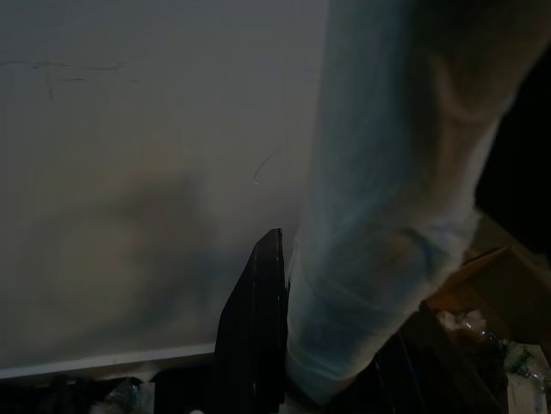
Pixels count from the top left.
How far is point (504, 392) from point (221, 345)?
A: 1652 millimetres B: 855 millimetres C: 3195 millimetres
B
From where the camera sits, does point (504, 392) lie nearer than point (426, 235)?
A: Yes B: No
B
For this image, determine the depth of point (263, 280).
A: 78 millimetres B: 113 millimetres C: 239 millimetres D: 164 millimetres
A
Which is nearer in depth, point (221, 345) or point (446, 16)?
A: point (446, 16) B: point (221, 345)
A
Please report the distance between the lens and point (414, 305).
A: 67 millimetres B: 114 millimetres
A
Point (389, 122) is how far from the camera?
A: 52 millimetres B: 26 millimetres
A
